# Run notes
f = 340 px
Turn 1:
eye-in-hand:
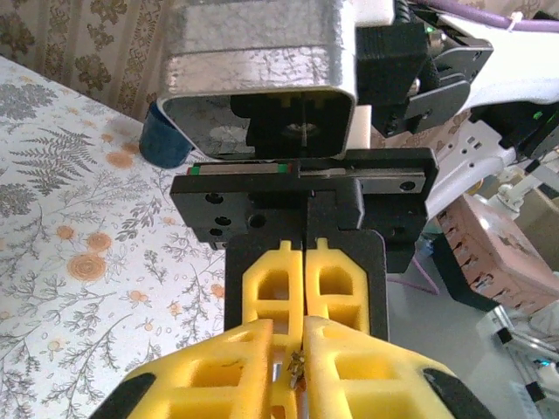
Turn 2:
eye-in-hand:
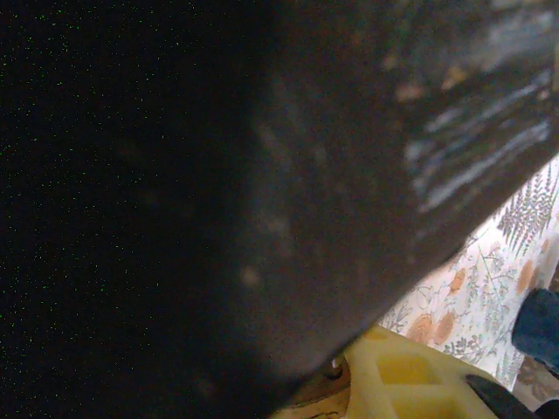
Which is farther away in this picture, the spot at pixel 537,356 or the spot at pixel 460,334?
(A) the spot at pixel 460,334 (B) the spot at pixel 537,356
B

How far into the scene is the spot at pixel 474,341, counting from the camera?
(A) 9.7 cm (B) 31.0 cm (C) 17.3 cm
B

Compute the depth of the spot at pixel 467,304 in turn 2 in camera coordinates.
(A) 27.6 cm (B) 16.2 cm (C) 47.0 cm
A

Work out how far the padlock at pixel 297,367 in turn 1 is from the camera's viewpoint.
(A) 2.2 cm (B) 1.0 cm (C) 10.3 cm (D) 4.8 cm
C

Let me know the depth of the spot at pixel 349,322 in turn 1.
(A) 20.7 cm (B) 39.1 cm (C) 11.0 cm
C

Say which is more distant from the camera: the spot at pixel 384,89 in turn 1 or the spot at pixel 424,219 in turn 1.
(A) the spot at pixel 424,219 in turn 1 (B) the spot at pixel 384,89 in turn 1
A

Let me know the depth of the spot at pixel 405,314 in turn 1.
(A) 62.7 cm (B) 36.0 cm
A

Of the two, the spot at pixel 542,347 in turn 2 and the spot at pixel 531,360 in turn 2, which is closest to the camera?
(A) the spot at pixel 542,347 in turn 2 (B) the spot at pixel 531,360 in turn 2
A

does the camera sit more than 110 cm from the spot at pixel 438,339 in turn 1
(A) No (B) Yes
A

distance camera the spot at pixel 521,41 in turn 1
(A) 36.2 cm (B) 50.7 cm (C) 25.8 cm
C

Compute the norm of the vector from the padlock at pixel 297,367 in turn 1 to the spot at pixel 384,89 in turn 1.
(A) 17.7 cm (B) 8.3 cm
B

